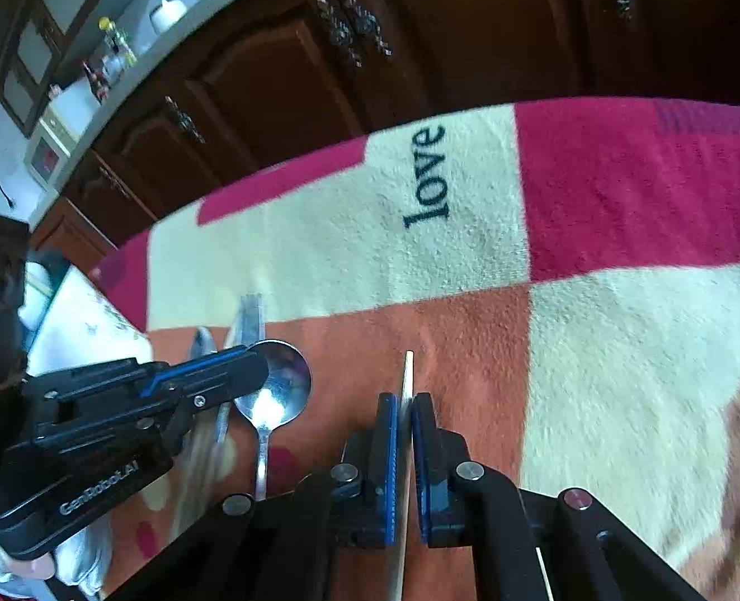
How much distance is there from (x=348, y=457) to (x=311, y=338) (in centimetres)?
11.1

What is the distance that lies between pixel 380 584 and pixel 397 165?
0.661 feet

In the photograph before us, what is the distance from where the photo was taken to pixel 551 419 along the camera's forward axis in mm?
116

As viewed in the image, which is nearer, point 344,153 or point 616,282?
point 616,282

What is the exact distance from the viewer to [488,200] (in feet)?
0.507

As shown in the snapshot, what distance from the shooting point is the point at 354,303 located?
0.616ft

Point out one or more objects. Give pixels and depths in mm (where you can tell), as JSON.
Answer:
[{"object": "pale chopstick", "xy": [408, 372]}, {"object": "large spoon", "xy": [277, 385], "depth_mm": 169}]

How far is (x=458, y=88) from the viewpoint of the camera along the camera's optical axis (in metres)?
0.479

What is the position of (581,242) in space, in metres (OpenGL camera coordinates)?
(0.094, 0.027, -0.132)

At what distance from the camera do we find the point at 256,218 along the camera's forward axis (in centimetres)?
22.8

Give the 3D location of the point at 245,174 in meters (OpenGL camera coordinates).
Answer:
(-0.295, 0.295, -0.735)

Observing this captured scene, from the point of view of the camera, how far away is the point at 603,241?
12.7 centimetres

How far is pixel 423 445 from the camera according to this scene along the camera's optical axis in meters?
0.088

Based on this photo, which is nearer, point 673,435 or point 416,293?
point 673,435

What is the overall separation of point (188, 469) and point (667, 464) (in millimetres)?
250

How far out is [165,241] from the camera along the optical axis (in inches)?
11.27

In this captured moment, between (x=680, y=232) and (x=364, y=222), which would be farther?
(x=364, y=222)

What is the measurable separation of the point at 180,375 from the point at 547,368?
0.155 m
